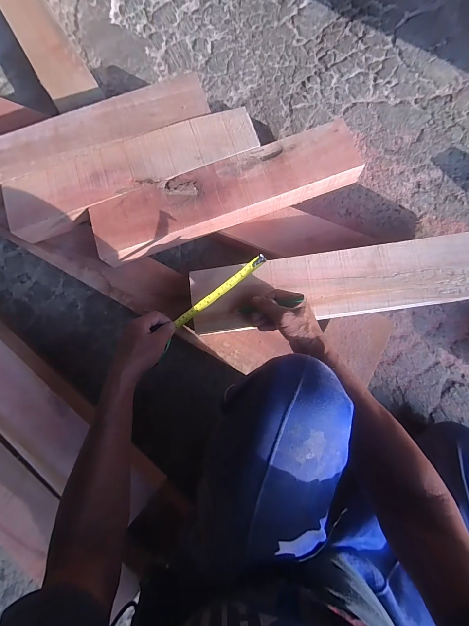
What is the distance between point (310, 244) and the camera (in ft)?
2.029

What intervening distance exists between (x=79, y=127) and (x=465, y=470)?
995mm

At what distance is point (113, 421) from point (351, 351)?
0.447 m

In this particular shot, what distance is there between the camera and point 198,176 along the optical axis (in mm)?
606

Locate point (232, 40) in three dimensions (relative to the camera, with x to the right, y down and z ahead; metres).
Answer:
(-0.005, -0.750, 0.797)

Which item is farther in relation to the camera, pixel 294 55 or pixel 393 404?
pixel 294 55

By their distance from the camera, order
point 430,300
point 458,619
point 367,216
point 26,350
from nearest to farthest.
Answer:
1. point 458,619
2. point 430,300
3. point 26,350
4. point 367,216

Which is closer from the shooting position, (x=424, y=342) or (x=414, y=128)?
(x=424, y=342)

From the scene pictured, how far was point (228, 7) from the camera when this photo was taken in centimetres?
81.4

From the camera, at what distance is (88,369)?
69.1 centimetres

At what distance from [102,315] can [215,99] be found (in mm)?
644

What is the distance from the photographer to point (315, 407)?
0.260 metres

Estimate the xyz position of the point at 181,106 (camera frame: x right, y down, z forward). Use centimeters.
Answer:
(-11.6, -45.4, 63.9)

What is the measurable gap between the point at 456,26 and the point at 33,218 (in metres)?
1.116

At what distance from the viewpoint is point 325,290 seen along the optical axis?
1.783 ft

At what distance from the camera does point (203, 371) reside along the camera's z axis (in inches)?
25.32

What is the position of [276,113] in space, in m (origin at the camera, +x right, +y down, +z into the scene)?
(0.109, -0.517, 0.752)

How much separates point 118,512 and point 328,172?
2.192 ft

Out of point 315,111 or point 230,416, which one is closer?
point 230,416

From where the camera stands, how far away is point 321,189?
2.028 ft

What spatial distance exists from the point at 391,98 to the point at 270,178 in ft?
1.406

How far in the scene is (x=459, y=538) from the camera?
0.918ft

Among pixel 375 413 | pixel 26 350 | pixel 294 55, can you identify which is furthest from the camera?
pixel 294 55
